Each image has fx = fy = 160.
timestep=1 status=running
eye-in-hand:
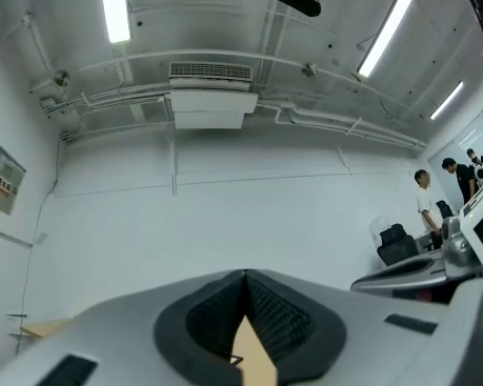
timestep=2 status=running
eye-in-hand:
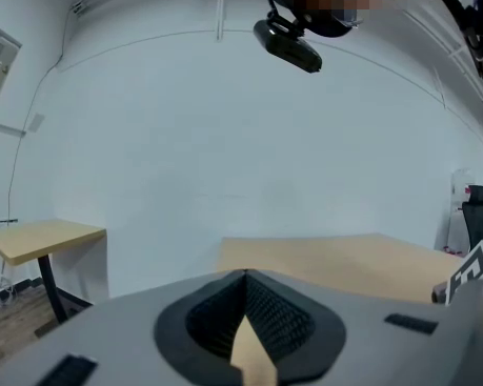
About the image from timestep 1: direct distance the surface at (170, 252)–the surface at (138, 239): 0.31 m
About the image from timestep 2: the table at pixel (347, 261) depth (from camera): 0.49 m
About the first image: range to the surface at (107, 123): 1.56 m
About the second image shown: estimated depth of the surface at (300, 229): 0.80 m
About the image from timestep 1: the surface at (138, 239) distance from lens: 1.21 m
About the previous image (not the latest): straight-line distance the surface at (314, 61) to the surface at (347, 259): 2.51 m
